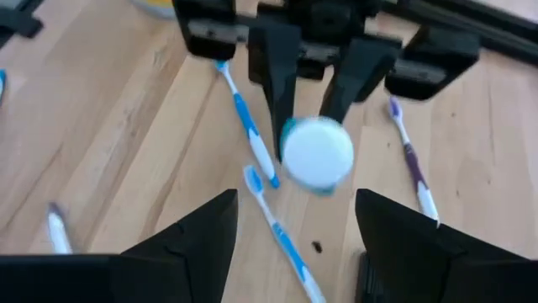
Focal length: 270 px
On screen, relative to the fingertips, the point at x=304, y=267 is lower.
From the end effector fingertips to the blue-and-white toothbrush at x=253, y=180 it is 18 cm.
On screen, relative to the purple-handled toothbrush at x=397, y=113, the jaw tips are lower.
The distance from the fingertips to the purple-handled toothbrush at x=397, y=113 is 29 cm.
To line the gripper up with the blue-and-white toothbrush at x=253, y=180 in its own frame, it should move 3 cm to the left and 7 cm down.
